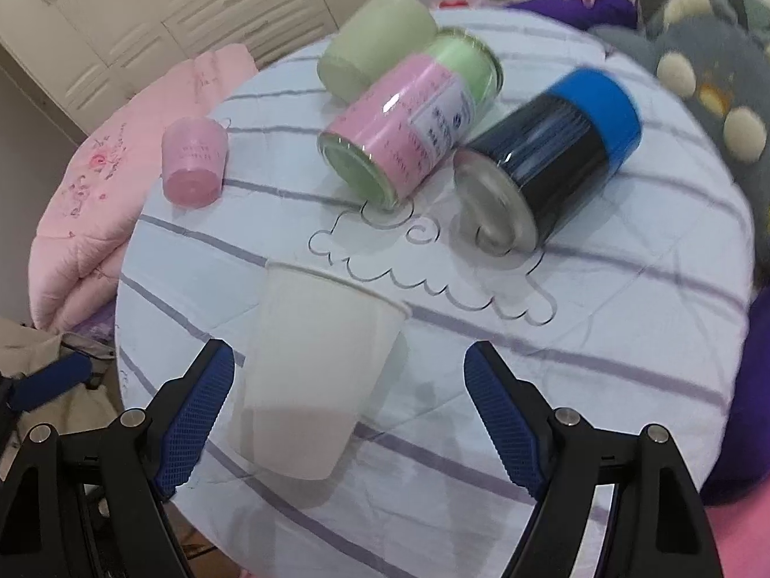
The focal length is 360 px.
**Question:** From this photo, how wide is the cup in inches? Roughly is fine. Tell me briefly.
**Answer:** Around 2 inches across.

